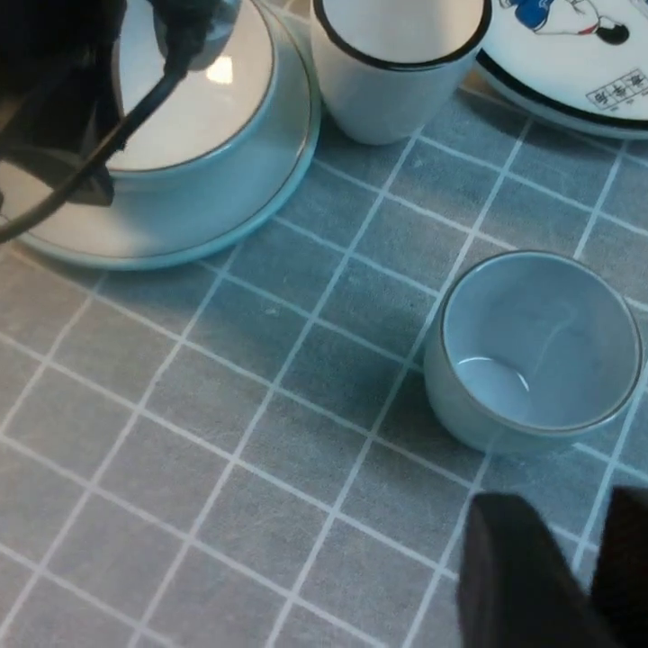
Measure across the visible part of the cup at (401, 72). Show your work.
Real span ≈ 6.6 cm
Endpoints: (317, 72), (466, 72)
Span in pixels = 466 − 317 = 149 px
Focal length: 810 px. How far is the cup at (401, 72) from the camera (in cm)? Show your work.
Depth = focal length × real span ÷ span in pixels = 810 × 6.6 ÷ 149 = 35.9 cm
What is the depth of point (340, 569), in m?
0.340
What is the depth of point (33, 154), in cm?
31.0
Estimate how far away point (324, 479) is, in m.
0.353
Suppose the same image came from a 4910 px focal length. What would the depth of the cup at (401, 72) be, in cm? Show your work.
Depth = focal length × real span ÷ span in pixels = 4910 × 6.6 ÷ 149 = 217.5 cm
